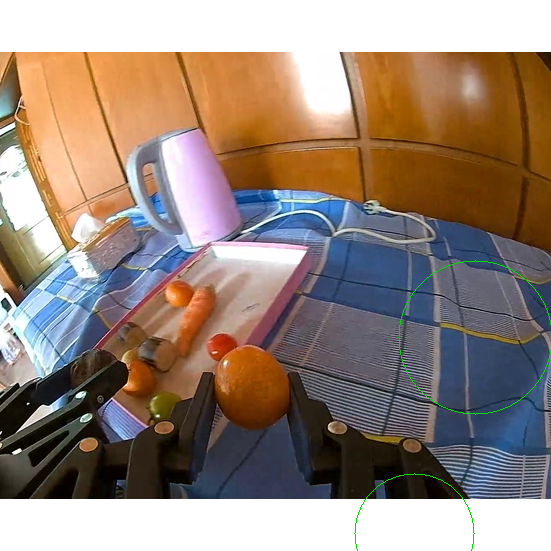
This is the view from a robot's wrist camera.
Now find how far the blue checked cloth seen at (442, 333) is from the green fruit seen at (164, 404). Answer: about 0.296 metres
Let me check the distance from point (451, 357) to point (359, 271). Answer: about 0.175 metres
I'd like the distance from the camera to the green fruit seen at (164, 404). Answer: about 0.182 metres
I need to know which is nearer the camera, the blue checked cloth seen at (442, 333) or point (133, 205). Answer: the blue checked cloth seen at (442, 333)
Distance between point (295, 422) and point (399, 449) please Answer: about 0.040 metres
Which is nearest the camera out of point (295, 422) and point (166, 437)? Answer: point (166, 437)
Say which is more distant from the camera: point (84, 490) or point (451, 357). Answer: point (451, 357)
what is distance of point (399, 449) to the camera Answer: about 0.060 metres
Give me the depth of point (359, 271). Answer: about 0.348 metres
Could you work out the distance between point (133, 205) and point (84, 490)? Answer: about 0.968 metres
